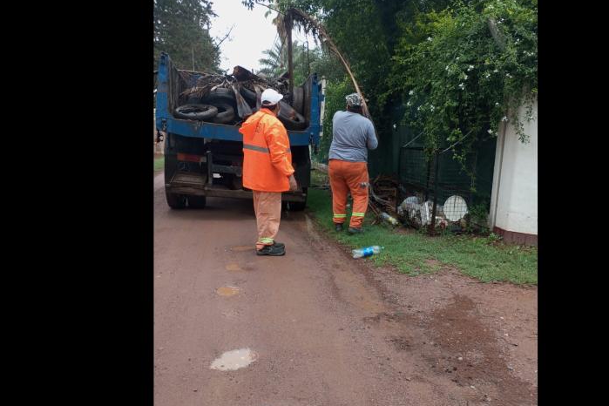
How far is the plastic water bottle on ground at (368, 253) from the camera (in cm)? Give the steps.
Opposite edges: (351, 255), (381, 248)
Physical size ~ 35.2 cm
Size in pixels = sqrt((381 - 351)**2 + (255 - 248)**2) = 31 px
Focal length ~ 490 px
Distance from the camera = focal length * physical size / size in pixels = 490 * 35.2 / 31 = 556.4 cm
